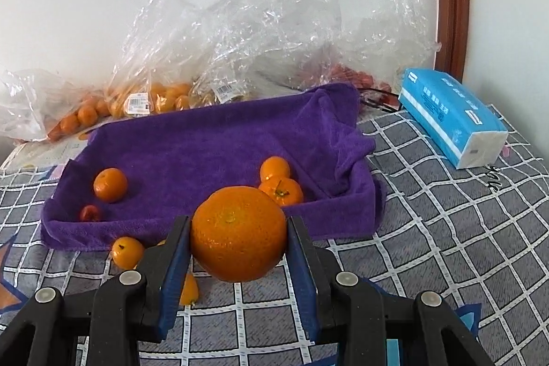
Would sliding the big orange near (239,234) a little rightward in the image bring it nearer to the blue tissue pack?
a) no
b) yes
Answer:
b) yes
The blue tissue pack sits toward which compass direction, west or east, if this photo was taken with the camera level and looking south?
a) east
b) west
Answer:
b) west
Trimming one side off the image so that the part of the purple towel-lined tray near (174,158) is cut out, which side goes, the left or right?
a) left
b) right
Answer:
a) left
